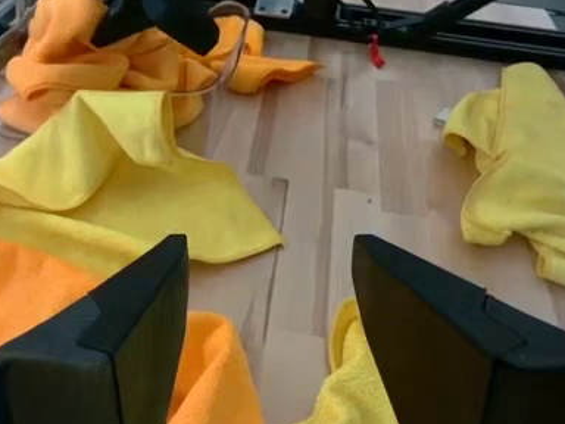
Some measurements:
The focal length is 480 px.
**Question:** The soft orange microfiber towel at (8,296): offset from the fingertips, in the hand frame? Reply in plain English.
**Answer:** 17.2 centimetres to the left, 14.9 centimetres down and 19.6 centimetres forward in the gripper frame.

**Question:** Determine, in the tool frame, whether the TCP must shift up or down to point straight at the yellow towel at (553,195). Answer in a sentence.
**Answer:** In the gripper frame, the vertical direction toward the yellow towel at (553,195) is down.

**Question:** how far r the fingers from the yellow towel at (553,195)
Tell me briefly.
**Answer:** Looks like 40.6 centimetres.

